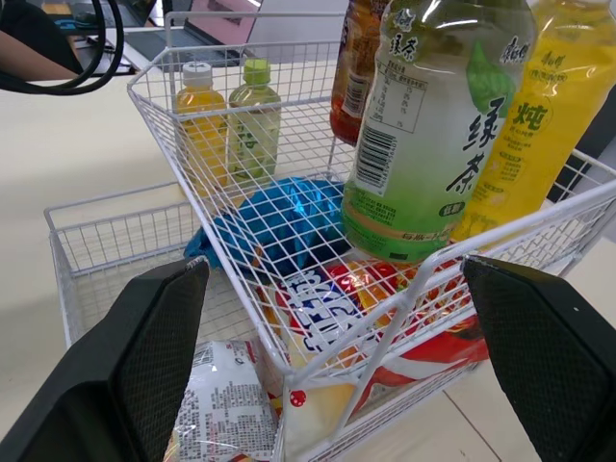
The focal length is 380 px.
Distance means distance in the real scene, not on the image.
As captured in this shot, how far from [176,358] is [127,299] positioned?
0.055ft

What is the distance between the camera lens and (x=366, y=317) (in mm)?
118

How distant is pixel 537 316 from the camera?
0.072 meters

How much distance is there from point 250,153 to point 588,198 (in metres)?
0.336

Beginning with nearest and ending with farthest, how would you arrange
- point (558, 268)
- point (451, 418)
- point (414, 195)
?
point (414, 195) → point (558, 268) → point (451, 418)

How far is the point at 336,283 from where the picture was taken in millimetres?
257

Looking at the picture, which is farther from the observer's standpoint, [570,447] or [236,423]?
[236,423]

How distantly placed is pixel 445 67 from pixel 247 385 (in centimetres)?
21.5

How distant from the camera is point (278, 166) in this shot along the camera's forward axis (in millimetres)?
508

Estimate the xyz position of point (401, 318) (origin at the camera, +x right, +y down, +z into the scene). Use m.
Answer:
(0.029, 0.027, 0.119)

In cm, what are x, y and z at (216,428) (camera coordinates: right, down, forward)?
(-5.6, 11.8, 22.4)

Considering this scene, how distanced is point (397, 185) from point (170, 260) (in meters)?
0.278

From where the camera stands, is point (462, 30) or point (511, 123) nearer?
point (462, 30)

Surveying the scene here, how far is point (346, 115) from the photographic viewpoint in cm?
29.0

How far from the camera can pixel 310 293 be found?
0.858 feet

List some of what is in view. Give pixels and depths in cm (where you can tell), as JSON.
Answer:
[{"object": "yellow drink", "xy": [202, 129]}, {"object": "green-capped bottle", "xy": [256, 119], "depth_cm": 38.7}]

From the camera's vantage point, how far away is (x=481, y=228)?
8.16 inches

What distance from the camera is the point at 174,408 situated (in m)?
0.077
